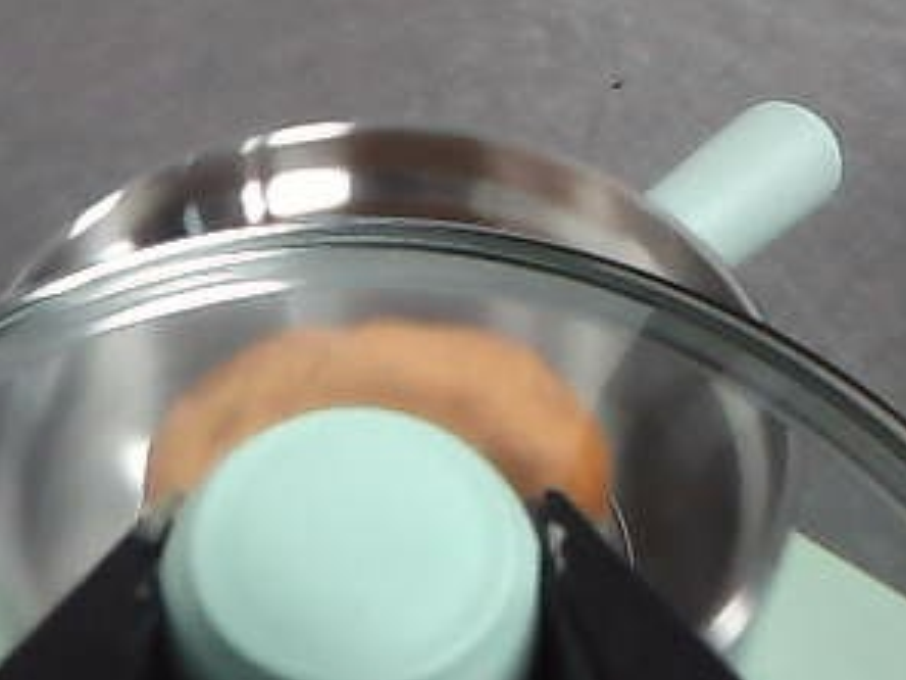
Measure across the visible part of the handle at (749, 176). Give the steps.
Physical size ~ 2.9 cm
Edges: (717, 135), (788, 227)
Size in the image = sqrt((788 - 717)**2 + (227 - 135)**2) = 116 px
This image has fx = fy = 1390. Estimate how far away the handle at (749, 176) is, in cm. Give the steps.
Distance from the camera = focal length * physical size / size in the image = 1390 * 2.9 / 116 = 34.8 cm
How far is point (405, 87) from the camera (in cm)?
57.7
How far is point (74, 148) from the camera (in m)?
0.55
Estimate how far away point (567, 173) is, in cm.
31.3
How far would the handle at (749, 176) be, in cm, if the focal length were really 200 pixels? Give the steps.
Distance from the camera = focal length * physical size / size in the image = 200 * 2.9 / 116 = 5.0 cm
